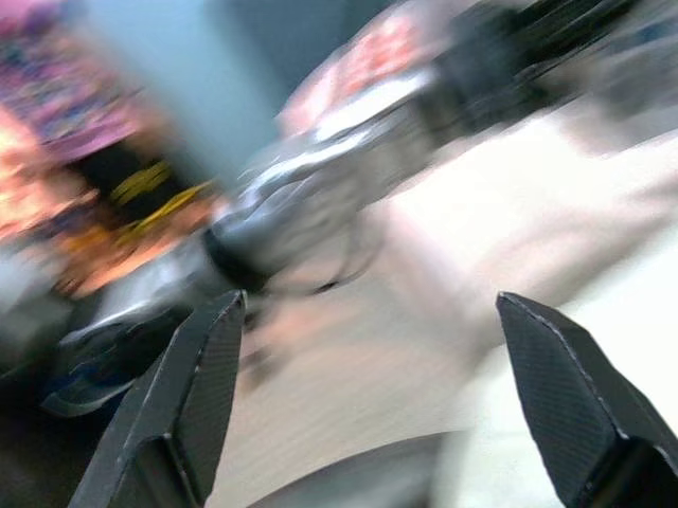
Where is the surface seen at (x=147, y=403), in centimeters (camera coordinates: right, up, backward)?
(-3.1, -2.5, -7.0)

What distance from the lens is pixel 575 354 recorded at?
79 mm

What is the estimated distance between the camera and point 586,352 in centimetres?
8.0

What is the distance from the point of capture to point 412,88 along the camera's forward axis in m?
0.220

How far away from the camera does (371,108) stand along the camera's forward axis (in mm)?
222

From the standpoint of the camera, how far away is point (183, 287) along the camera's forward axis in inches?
10.08

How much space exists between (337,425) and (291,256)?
66.6 centimetres

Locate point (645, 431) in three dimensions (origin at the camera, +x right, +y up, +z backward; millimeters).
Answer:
(47, -28, -66)

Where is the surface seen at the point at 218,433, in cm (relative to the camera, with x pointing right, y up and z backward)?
(-2.4, -3.6, -8.3)

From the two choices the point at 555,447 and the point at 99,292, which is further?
the point at 99,292

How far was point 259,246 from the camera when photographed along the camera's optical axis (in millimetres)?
249

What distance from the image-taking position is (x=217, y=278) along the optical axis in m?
0.257

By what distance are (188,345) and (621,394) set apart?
0.252ft

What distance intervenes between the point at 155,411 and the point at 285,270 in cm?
19.6

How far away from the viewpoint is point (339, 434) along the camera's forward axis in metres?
0.818

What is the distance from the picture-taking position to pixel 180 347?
0.263 ft

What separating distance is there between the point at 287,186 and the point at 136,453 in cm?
18.3

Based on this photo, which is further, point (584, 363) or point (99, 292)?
point (99, 292)

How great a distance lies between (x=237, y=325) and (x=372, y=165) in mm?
145

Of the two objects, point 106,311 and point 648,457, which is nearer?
point 648,457

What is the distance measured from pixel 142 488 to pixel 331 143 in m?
0.185
